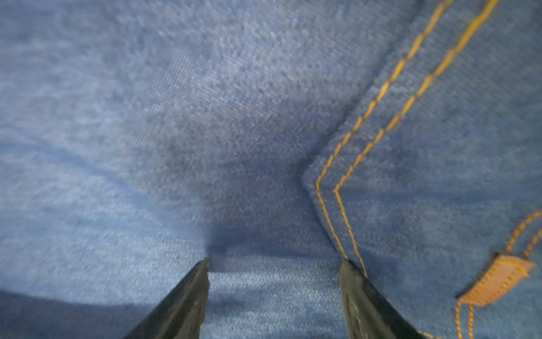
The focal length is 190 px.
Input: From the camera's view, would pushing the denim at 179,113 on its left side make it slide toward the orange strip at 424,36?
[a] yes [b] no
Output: a
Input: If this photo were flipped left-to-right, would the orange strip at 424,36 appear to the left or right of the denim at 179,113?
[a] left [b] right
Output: a
